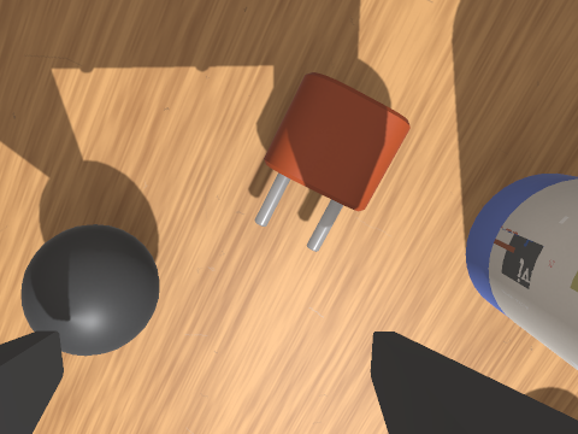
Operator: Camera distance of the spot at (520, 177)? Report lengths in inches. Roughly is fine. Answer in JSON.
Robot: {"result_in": 6}
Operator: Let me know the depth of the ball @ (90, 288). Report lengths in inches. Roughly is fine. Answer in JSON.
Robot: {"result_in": 4}
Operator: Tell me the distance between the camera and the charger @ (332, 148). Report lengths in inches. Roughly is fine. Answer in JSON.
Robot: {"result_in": 5}
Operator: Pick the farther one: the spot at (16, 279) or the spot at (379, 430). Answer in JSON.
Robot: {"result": "spot at (379, 430)"}
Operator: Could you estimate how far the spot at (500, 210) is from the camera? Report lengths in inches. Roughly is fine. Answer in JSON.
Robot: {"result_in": 6}
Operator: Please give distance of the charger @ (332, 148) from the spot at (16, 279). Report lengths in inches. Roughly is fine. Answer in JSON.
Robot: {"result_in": 5}
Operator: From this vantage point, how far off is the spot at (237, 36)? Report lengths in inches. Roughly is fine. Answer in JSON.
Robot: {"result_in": 5}
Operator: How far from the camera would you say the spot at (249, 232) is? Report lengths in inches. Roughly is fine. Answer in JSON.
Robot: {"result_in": 6}
